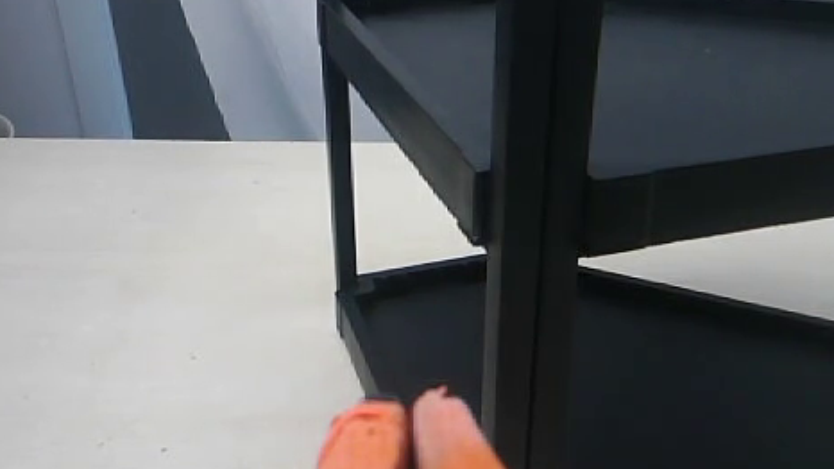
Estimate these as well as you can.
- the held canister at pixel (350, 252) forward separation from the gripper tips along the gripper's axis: Not found
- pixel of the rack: (546, 154)
